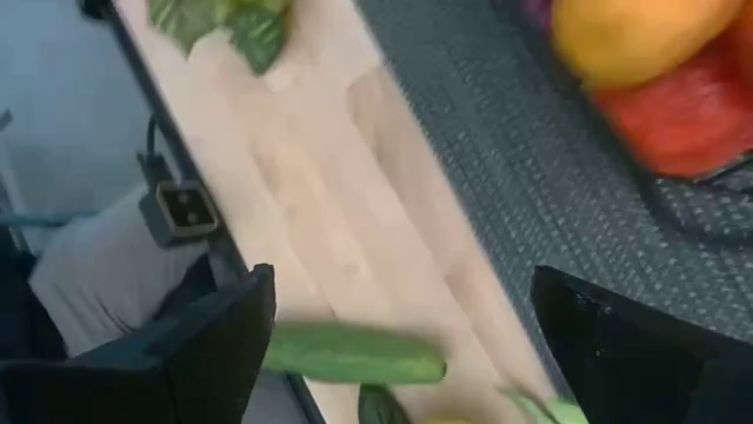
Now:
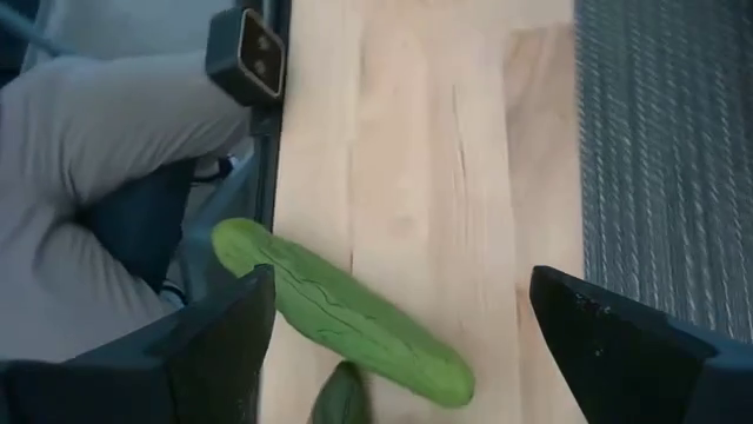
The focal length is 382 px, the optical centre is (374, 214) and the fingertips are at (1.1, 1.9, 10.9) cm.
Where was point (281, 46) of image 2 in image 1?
[198, 186]
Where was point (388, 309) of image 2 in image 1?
[373, 337]
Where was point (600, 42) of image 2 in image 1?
[408, 66]
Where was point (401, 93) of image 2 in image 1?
[298, 176]
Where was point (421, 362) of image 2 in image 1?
[404, 365]
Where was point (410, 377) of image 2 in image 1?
[401, 377]
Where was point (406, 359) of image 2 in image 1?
[395, 368]
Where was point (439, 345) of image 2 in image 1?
[415, 345]
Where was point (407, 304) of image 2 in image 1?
[384, 325]
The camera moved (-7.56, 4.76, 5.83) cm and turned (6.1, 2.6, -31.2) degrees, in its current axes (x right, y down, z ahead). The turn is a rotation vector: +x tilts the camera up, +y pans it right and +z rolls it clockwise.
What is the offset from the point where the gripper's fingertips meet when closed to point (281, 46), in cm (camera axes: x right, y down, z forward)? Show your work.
Same point in image 1: (198, 186)
Lens distortion: small
Corrected for the turn = (198, 186) rotated by (-6.1, -2.6, 31.2) degrees = (210, 132)
Shift in y = 132 − 46 = 86 px
Pixels from centre = 132 − 214 = -82 px
Depth = (focal length × move down − pixels from centre × move ahead) ÷ shift = (382 × 4.76 − (-82) × 5.83) ÷ 86 = (1818.32 − (-478.06)) ÷ 86 = 2296.38 ÷ 86 = 26.7 cm
Right of the camera = (x − centre x) × depth ÷ focal length = (281 − 374) × 26.7 ÷ 382 = -6.5 cm
Down from the camera = (y − centre y) × depth ÷ focal length = (46 − 214) × 26.7 ÷ 382 = -11.7 cm
Offset = (right, down, depth) − fingertips = (-6.5, -11.7, 26.7) − (1.1, 1.9, 10.9) = (-7.6, -13.6, 15.8) cm
Would closing now pinch that exact spot? no
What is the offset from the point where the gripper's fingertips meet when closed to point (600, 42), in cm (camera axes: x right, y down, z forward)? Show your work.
Same point in image 1: (408, 66)
Lens distortion: small
Corrected for the turn = (408, 66) rotated by (-6.1, -2.6, 31.2) degrees = (449, 143)
Shift in x = 449 − 600 = -151 px
Pixels from centre = 449 − 374 = 75 px
Depth = (focal length × move right − pixels from centre × move ahead) ÷ shift = (382 × (-7.56) − 75 × 5.83) ÷ (-151) = (-2887.92 − 437.25) ÷ (-151) = -3325.17 ÷ (-151) = 22.0 cm
Right of the camera ≈ 13.2 cm
Down from the camera ≈ -10.0 cm
Offset = (right, down, depth) − fingertips = (13.2, -10.0, 22.0) − (1.1, 1.9, 10.9) = (12.1, -11.9, 11.1) cm
Would closing now pinch that exact spot? no
